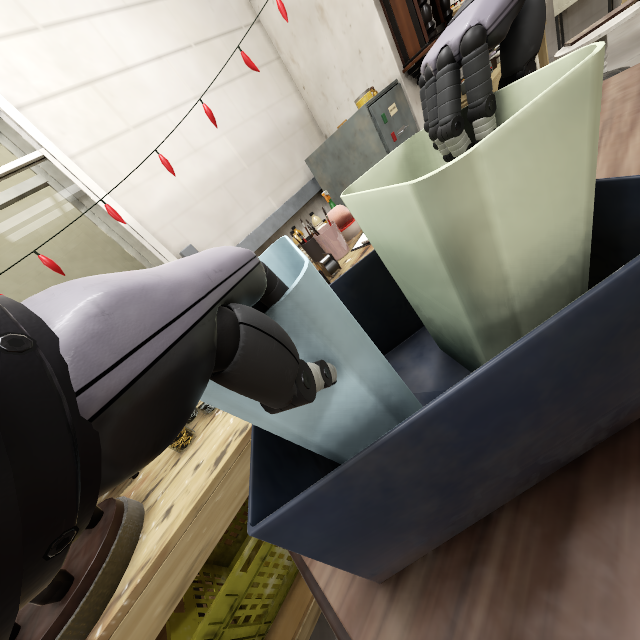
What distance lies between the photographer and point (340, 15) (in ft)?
4.641

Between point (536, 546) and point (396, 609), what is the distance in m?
0.149

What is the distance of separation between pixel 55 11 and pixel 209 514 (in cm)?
215.8

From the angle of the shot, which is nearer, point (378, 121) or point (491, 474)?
point (491, 474)

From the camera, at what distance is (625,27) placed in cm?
342.7

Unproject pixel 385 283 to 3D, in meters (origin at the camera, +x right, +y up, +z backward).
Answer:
(0.116, 0.064, -0.419)

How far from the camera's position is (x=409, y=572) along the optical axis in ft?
0.827

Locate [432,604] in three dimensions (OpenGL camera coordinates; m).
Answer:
(0.108, -0.273, -0.228)

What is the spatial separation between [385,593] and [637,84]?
1.255m

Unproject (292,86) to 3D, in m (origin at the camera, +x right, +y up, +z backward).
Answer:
(-0.211, 1.792, -1.823)

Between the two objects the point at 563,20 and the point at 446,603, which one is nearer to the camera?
the point at 446,603

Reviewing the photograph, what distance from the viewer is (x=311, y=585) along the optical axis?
308mm

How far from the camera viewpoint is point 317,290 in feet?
0.495

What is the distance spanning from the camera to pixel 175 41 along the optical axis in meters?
1.361

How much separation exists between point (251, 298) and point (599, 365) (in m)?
0.253

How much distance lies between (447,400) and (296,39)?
2462 millimetres

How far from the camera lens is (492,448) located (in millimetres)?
192

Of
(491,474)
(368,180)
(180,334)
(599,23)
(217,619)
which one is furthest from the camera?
(599,23)

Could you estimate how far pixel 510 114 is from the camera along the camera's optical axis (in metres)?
0.198

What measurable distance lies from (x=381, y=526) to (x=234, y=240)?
1.667 metres

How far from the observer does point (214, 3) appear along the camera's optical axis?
1.481m

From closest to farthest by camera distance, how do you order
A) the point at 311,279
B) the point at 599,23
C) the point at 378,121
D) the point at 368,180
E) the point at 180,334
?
1. the point at 180,334
2. the point at 311,279
3. the point at 368,180
4. the point at 378,121
5. the point at 599,23

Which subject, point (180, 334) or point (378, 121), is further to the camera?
point (378, 121)
